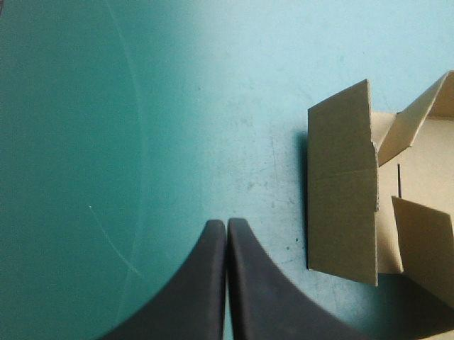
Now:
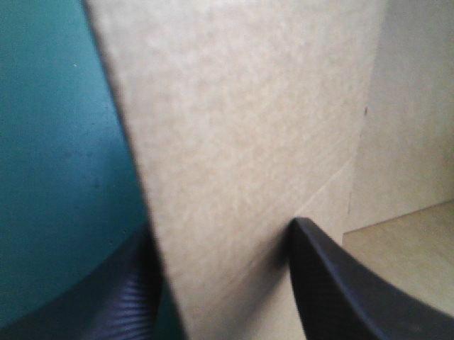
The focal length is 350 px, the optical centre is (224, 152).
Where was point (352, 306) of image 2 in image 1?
on the gripper
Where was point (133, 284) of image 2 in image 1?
on the gripper
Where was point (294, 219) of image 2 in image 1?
on the gripper
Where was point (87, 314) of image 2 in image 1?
on the gripper
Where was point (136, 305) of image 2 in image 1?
on the gripper
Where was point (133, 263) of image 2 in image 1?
on the gripper
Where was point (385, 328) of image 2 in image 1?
on the gripper
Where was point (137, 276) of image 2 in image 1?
on the gripper
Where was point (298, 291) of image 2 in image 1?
on the gripper
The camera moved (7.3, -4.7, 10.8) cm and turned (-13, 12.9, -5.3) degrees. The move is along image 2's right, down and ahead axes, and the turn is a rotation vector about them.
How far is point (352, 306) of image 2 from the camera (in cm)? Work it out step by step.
In image 1: it moves with the camera, so can't triangulate
Depth ≈ 6.9 cm
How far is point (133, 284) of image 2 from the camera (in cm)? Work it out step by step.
In image 1: it moves with the camera, so can't triangulate
Depth ≈ 8.6 cm
